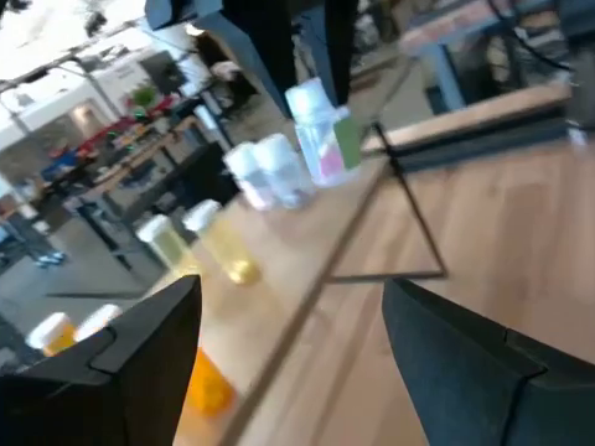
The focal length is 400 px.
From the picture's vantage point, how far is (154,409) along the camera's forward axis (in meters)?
0.068

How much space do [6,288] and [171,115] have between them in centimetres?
294.2

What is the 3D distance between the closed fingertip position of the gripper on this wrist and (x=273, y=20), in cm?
12.9

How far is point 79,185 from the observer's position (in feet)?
11.373

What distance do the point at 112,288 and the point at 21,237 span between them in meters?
1.879

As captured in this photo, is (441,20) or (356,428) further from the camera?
(441,20)

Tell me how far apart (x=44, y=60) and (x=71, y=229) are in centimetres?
199.6

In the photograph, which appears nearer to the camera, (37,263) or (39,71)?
(39,71)

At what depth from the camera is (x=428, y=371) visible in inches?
3.43

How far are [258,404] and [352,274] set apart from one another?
31.0cm

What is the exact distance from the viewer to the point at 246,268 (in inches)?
11.85

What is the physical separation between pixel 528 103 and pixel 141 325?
66.4 centimetres

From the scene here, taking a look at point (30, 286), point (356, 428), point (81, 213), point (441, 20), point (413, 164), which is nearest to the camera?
point (356, 428)

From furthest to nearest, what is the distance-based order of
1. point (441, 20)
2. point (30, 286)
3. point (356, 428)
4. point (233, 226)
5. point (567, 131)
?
point (30, 286)
point (441, 20)
point (567, 131)
point (233, 226)
point (356, 428)

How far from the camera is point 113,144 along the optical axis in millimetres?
3632

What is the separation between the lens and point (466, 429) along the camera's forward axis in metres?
0.075

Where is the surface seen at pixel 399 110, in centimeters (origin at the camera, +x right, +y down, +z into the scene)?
(78.5, -87.0, 319.1)

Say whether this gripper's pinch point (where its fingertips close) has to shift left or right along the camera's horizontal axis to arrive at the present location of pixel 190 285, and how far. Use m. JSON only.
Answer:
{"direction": "left", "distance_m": 0.027}

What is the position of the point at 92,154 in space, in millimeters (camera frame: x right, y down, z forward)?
(-1896, -636, 3558)

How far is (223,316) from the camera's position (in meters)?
0.276

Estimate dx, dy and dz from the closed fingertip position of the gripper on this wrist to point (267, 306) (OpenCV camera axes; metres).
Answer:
(-0.021, 0.034, 0.150)

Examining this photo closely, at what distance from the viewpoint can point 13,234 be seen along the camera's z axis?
4517mm

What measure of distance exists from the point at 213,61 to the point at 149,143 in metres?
1.911

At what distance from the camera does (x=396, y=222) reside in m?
0.548

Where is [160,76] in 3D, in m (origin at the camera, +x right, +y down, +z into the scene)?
(-1.392, -1.491, 3.971)

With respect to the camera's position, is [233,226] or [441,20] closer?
[233,226]

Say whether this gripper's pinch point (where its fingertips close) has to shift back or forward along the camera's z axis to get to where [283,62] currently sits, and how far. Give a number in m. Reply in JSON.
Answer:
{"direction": "forward", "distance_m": 0.071}
